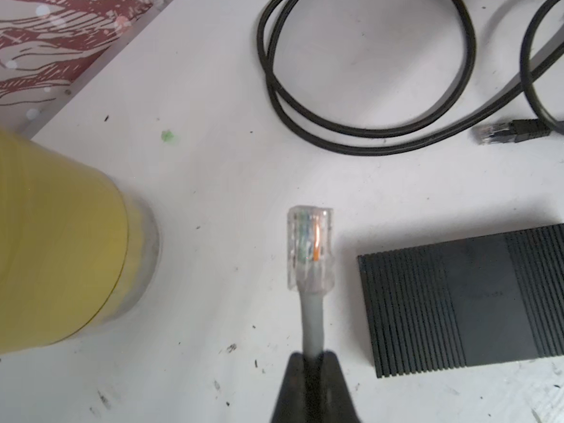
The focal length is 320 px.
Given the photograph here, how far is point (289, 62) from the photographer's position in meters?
0.27

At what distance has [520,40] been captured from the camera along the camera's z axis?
0.23 meters

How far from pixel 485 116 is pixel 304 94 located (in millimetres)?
139

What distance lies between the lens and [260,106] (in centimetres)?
26.7

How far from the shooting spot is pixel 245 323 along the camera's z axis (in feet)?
0.78

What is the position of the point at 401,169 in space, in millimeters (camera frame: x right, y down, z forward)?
(89, -30, 231)

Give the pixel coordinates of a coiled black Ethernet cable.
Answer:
(365,45)

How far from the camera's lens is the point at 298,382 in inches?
3.24

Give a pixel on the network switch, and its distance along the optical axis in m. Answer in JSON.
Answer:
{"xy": [494, 294], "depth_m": 0.181}

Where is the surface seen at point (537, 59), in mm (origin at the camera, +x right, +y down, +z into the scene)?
(196, -109, 222)

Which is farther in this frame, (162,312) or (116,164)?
(116,164)

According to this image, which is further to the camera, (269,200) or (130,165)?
(130,165)

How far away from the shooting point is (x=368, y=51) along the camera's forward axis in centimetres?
25.4

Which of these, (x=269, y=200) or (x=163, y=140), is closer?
(x=269, y=200)

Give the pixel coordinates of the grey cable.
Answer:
(313, 324)

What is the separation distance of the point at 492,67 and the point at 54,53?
0.39 meters

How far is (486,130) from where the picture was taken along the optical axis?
8.69 inches

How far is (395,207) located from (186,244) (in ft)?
0.53

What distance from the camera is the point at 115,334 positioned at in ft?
0.85

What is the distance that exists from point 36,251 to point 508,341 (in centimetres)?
24.6
